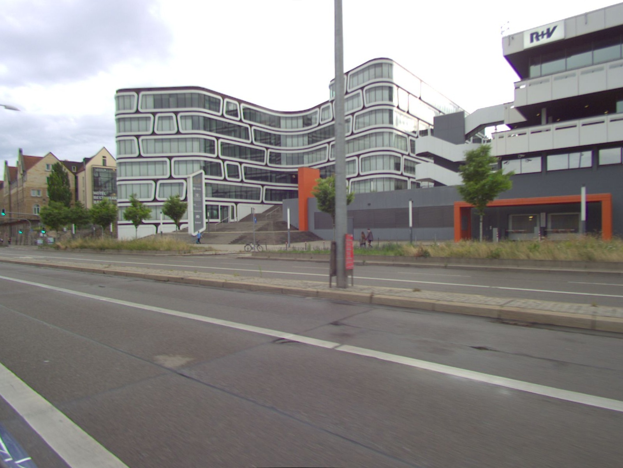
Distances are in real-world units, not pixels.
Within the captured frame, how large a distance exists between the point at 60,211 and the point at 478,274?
2124 inches

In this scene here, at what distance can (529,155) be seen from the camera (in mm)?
36230

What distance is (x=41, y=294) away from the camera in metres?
10.2

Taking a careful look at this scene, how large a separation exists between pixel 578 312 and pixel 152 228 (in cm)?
6414

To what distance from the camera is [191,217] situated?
52229 millimetres

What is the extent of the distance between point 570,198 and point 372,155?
34.8 m

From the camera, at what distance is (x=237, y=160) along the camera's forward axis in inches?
2705

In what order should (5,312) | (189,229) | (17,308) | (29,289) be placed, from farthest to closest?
1. (189,229)
2. (29,289)
3. (17,308)
4. (5,312)

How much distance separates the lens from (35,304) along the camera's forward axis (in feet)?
28.6

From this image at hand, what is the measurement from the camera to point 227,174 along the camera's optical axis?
66.9 meters

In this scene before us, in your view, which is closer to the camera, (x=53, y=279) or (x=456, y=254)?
(x=53, y=279)

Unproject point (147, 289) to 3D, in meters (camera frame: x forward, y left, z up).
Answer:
(10.90, 4.68, -1.54)

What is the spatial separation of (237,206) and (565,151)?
4916 centimetres

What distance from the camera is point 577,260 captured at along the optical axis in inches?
633

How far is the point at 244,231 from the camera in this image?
5054 cm

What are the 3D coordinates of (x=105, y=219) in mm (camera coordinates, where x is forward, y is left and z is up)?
(46628, 25190, 1675)

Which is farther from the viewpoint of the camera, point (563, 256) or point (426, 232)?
point (426, 232)

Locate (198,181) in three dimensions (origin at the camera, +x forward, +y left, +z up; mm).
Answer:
(53387, 15666, 7079)

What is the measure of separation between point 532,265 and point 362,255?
27.7 ft

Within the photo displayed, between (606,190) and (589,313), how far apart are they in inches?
1307

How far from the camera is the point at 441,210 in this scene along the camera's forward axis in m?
40.8

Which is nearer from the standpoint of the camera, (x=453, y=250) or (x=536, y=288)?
(x=536, y=288)

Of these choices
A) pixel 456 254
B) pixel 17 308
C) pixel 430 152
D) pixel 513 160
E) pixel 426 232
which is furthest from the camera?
pixel 430 152
